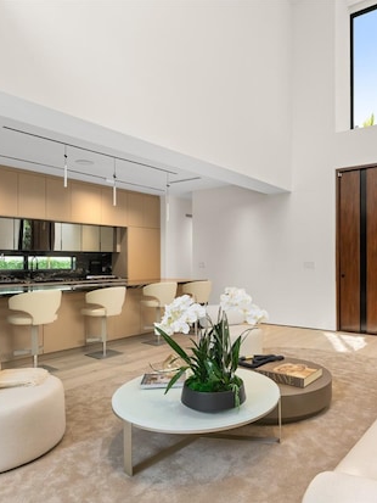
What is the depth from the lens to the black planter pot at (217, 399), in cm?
193.8
